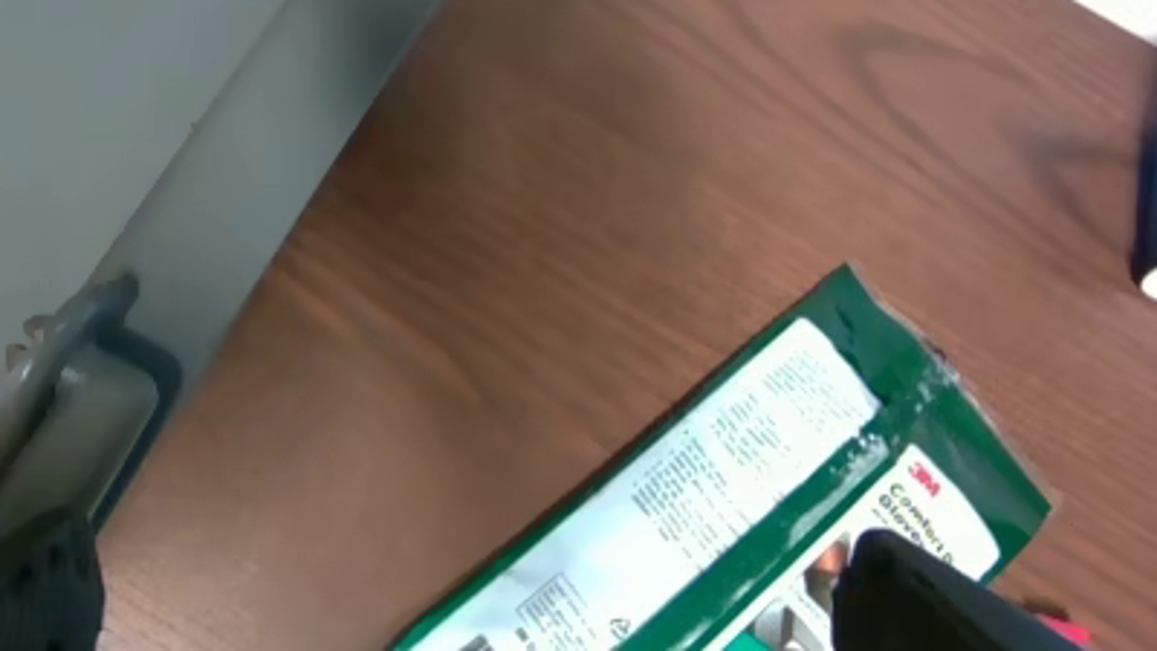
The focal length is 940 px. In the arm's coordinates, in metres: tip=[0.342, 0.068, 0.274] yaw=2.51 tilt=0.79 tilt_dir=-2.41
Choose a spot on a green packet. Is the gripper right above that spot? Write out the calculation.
Green packet: at (632, 646)
Where the gripper would land: (304, 558)
Gap right in the picture ≈ 0.124 m
Gap up in the picture ≈ -0.031 m
Picture right, in the arm's axes = (cos(yaw), sin(yaw)) = (cos(2.51), sin(2.51)) = (-0.807, 0.590)
Picture up, in the arm's axes = (-sin(yaw), cos(yaw)) = (-0.590, -0.807)
Move = gap right · picture right + gap up · picture up = 0.124 · (-0.807, 0.590) + (-0.031) · (-0.590, -0.807) = (-0.082, 0.098) m
Target = tip + move = (0.342, 0.068) + (-0.082, 0.098) = (0.260, 0.166) m
Distance to move = √((-0.082)² + 0.098²) = 0.128 m
Lined up (within 0.02 m)? 0.128 ≥ 0.02, so no
